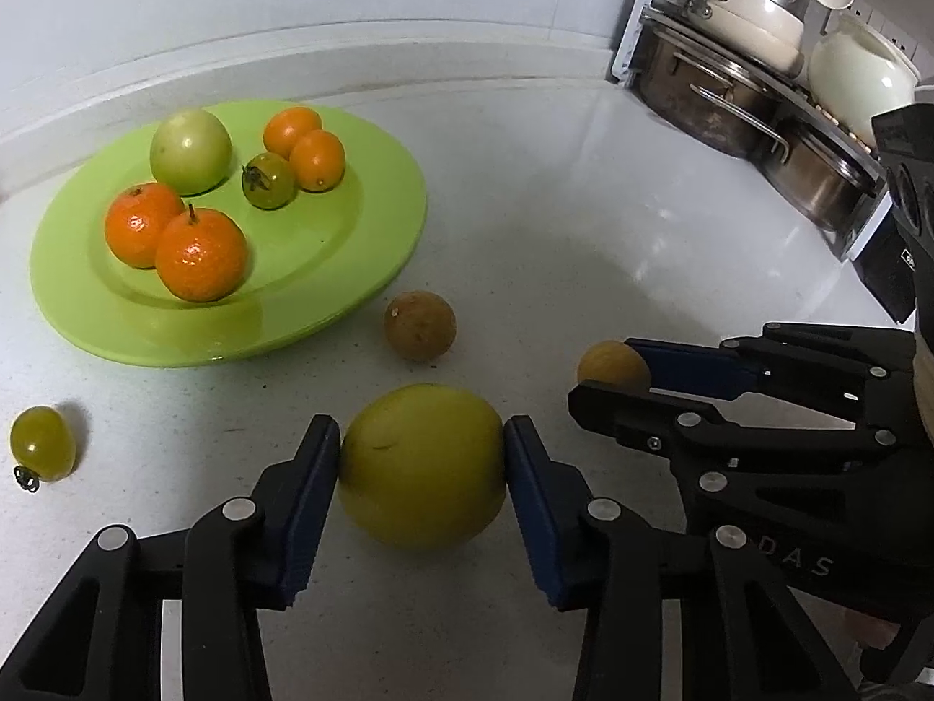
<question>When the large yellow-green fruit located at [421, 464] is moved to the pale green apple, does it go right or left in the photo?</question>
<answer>left</answer>
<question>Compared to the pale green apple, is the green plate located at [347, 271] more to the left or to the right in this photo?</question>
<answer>right</answer>
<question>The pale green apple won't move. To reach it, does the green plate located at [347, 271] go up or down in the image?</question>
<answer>up</answer>
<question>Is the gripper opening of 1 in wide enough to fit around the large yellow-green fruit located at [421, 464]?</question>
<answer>no</answer>
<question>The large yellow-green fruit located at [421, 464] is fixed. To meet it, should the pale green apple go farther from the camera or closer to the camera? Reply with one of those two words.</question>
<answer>closer</answer>
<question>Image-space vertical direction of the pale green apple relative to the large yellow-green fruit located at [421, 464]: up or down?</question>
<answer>up</answer>
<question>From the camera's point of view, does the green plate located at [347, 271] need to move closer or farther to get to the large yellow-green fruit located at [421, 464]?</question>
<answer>closer</answer>
